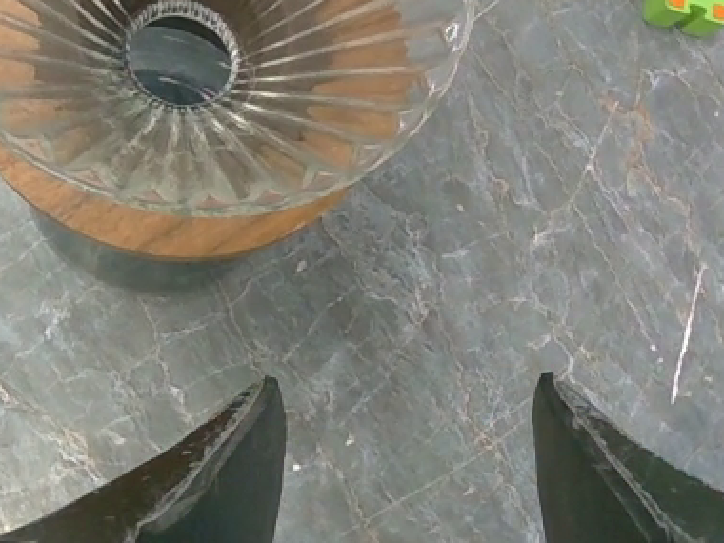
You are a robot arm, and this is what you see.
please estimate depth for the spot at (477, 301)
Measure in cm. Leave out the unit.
35
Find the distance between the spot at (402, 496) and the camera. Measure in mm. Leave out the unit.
338
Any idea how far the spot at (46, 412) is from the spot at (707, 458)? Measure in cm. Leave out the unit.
29
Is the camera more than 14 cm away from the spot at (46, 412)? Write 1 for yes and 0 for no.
1
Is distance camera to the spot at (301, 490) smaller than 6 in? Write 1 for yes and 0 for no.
0
